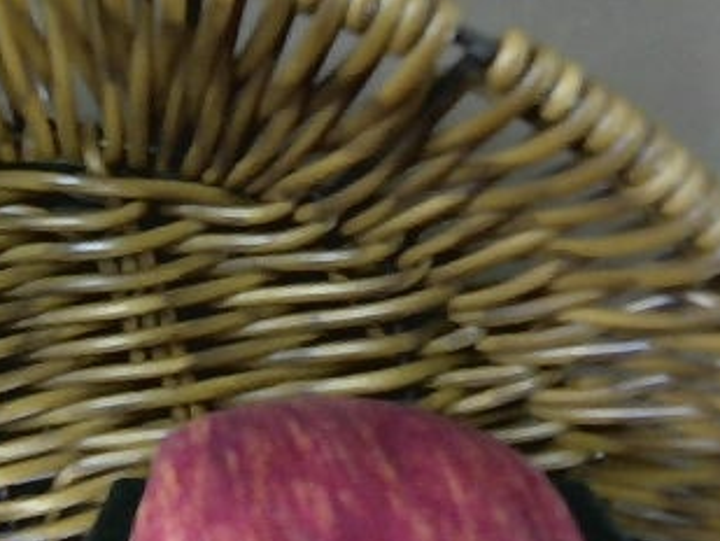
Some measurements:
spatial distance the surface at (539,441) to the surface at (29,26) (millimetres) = 108
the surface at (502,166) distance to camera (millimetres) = 157
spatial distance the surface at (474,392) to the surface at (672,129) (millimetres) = 54
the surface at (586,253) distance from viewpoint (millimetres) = 164
